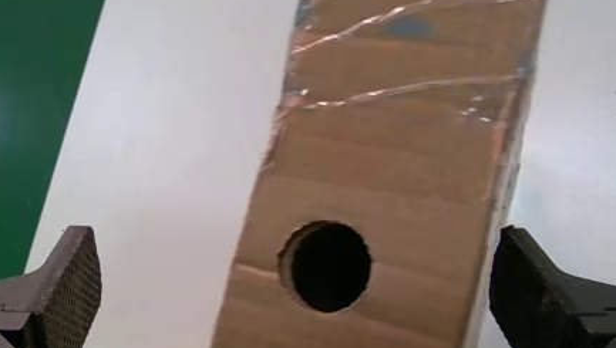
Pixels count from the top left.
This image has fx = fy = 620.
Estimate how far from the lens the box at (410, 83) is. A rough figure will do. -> 14 centimeters.
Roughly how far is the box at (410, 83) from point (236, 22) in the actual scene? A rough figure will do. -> 27 centimeters.
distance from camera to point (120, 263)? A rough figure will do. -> 38 centimeters.
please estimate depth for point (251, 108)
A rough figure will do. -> 38 centimeters.
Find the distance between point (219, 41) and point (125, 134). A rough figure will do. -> 9 centimeters.
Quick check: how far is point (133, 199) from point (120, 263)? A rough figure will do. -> 4 centimeters.
